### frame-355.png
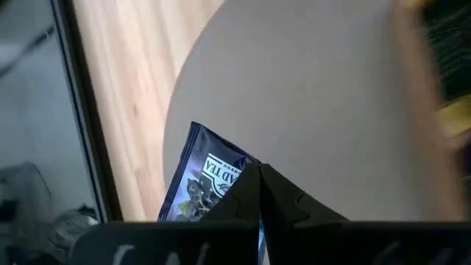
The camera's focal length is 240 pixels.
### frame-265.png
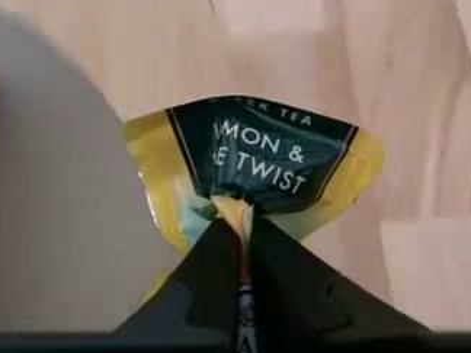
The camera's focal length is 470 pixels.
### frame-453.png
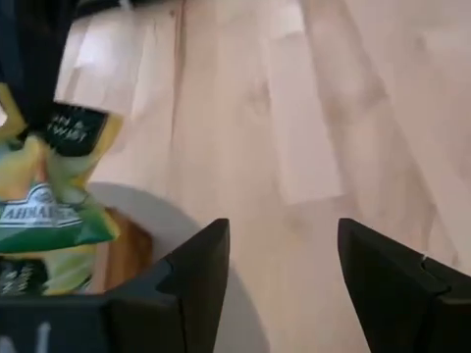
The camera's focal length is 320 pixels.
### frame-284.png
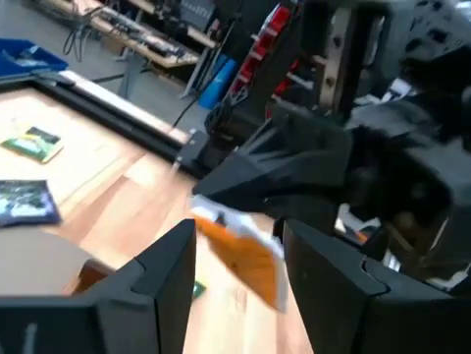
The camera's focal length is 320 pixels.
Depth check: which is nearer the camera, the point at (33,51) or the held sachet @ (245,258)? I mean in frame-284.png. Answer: The held sachet @ (245,258).
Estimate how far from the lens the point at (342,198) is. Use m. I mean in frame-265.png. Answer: Roughly 0.105 m from the viewpoint.
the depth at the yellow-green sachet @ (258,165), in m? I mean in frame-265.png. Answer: Estimated at 0.102 m.
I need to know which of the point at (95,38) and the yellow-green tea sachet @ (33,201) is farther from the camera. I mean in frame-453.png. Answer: The point at (95,38) is further away.
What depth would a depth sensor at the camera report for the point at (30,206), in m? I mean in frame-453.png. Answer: I'd estimate 0.127 m.
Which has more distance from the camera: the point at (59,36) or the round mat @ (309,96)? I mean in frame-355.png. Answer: It's the point at (59,36).
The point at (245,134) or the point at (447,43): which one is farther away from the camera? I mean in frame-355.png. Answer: The point at (245,134) is more distant.
